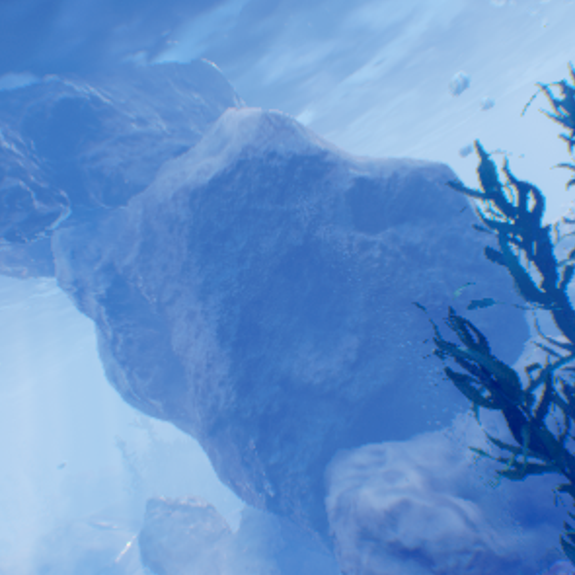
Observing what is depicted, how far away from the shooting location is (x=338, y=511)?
11189mm

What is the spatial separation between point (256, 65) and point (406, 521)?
13261 mm

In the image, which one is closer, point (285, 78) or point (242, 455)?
point (242, 455)

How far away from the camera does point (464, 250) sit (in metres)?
12.2

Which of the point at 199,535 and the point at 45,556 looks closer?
the point at 199,535

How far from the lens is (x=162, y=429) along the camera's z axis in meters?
46.9

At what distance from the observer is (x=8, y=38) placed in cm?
1073

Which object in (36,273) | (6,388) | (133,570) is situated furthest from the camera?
(6,388)

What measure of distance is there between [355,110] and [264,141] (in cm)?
1901

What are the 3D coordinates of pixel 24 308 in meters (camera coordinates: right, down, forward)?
(-13.49, 1.11, 31.19)

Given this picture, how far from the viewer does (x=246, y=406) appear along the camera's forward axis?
39.6 ft

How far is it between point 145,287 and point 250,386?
3.05 meters

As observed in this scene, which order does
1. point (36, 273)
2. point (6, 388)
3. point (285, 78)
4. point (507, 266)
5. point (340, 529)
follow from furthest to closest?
point (6, 388)
point (285, 78)
point (36, 273)
point (340, 529)
point (507, 266)

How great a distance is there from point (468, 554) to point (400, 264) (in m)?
4.96

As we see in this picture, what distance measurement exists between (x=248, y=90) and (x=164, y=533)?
43.1ft

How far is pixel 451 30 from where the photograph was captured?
2548cm

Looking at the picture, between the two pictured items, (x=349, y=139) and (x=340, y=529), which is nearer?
(x=340, y=529)

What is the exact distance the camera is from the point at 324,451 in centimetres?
1232

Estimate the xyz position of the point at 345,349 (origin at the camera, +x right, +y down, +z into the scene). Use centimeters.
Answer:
(112, 124, 1236)

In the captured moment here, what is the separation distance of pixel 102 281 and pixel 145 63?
5180mm

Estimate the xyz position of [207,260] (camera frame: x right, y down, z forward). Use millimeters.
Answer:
(-1612, -532, 12280)

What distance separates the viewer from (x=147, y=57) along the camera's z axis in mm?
14056

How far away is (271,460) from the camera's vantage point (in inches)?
482
